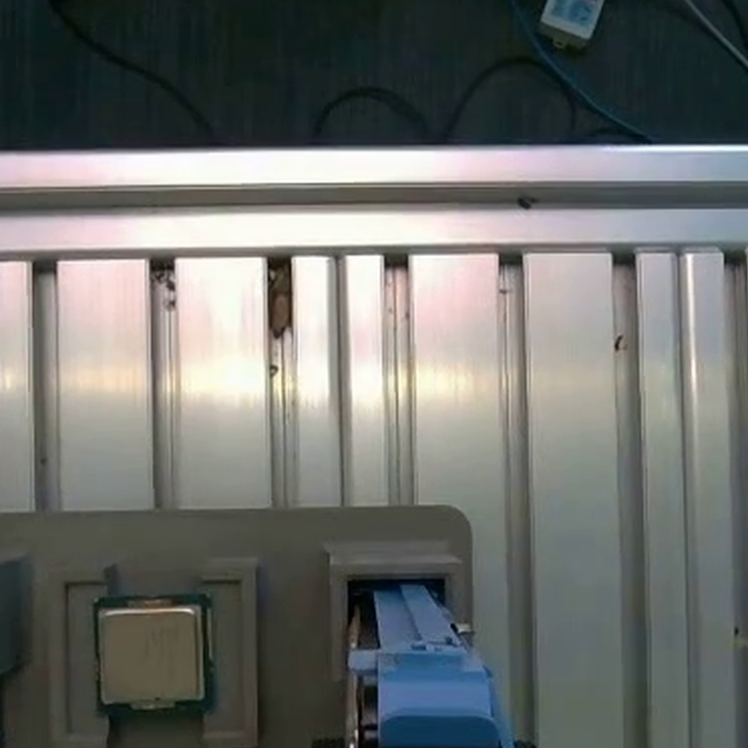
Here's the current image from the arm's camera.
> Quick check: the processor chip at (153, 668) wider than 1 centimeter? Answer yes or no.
Yes
